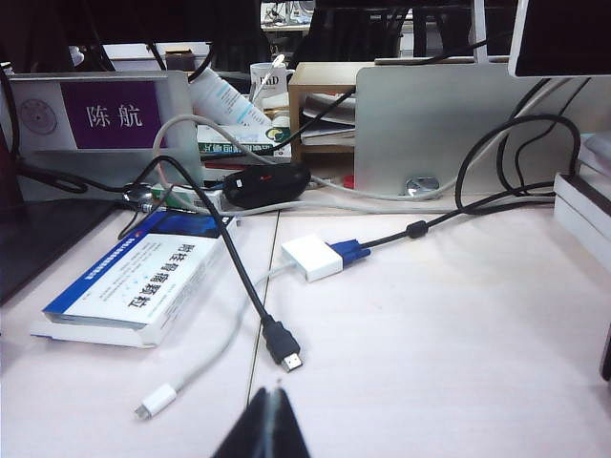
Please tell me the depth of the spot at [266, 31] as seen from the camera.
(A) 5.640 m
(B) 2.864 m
(B)
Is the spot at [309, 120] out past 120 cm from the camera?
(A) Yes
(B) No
(B)
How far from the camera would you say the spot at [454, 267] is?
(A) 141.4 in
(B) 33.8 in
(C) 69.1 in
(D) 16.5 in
(D)
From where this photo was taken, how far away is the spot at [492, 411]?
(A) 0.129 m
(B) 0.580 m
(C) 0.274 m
(C)
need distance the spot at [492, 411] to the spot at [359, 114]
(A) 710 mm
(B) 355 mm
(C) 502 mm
(B)
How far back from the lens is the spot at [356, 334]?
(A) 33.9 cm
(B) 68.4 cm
(A)
